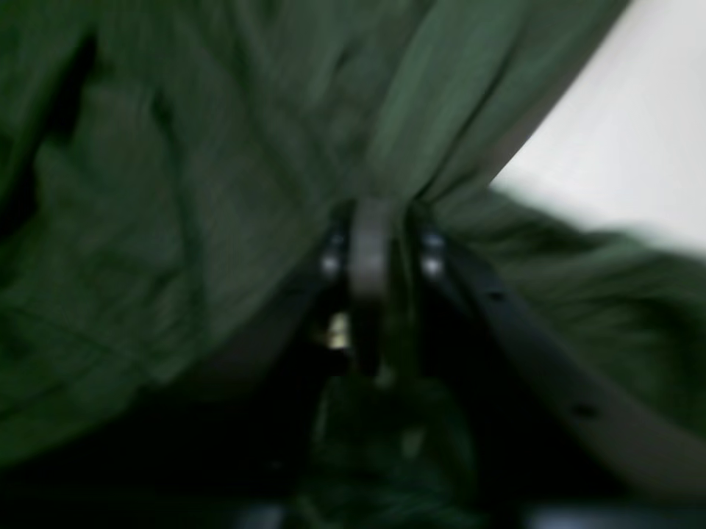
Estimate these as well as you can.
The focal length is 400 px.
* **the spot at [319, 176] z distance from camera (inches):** 7
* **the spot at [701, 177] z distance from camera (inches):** 6
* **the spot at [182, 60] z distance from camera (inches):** 7
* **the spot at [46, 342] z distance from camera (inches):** 8
